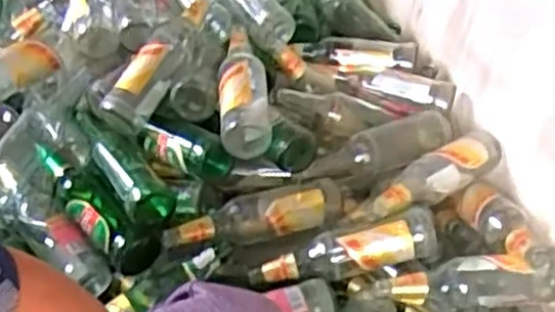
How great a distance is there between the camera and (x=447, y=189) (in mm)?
1094

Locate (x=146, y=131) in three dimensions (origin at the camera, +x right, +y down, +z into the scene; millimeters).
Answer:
(-190, -34, 1081)

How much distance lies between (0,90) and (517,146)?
0.758m

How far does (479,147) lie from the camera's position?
1106 millimetres

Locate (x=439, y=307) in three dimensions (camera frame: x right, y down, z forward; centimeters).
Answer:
(22.1, 20.8, 101.4)

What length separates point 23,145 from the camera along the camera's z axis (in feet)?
3.543

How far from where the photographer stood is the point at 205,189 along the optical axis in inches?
43.51

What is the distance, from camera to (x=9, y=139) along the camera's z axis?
1076mm

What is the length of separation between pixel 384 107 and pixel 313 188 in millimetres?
220

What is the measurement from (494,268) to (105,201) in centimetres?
54.3

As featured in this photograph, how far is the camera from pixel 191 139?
1039 mm

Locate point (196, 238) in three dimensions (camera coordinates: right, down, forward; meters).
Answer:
(-0.114, 0.116, 1.021)

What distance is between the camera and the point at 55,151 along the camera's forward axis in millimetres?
1098

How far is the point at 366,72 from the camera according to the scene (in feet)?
4.101

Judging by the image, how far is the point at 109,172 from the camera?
3.449 ft
